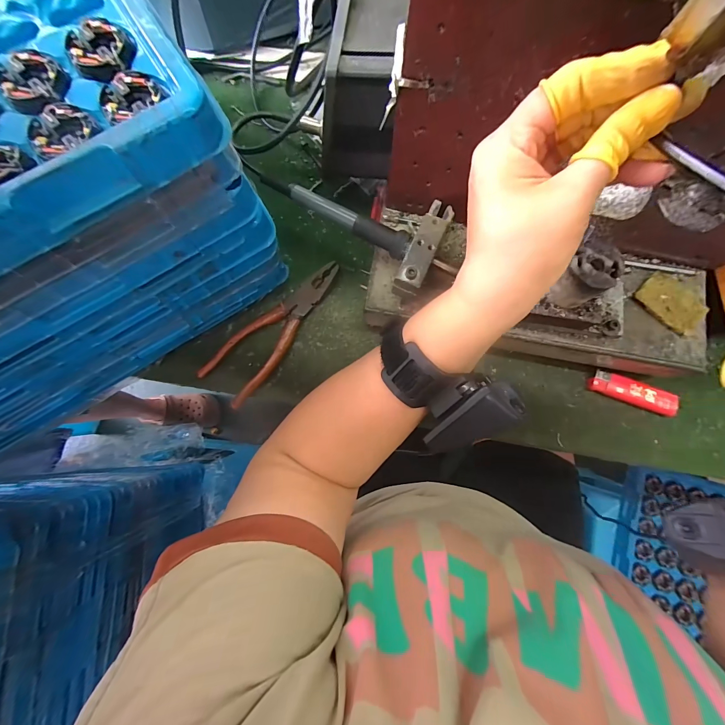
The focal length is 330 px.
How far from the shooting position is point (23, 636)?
0.26m

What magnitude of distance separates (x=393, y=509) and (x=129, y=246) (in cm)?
28.9

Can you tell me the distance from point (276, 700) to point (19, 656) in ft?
0.94

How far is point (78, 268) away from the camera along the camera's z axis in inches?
7.31

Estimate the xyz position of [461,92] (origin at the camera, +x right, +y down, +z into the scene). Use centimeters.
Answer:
(6.3, -17.3, 21.1)

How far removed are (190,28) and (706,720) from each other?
688 millimetres

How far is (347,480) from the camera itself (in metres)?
0.27

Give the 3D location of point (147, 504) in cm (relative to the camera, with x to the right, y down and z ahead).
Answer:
(-27.6, 18.2, 42.1)

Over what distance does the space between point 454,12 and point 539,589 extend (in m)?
0.36

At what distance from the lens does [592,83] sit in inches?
5.60

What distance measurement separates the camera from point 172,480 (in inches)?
19.09

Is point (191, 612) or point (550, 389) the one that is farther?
point (550, 389)

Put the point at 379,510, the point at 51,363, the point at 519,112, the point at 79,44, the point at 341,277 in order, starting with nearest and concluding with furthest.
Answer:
the point at 519,112 → the point at 79,44 → the point at 51,363 → the point at 379,510 → the point at 341,277

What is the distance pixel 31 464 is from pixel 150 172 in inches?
31.88

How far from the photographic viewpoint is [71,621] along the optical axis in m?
0.31

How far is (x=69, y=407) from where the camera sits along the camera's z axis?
0.965 ft

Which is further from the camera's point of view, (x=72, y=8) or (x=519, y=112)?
(x=72, y=8)

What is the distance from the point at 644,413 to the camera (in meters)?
0.32

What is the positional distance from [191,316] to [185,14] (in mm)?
354

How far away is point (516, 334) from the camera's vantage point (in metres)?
0.29

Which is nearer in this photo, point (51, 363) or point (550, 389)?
point (51, 363)

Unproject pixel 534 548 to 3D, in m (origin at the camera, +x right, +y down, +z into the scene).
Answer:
(0.139, 0.150, 0.266)

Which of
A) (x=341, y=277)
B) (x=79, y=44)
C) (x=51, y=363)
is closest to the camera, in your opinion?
(x=79, y=44)
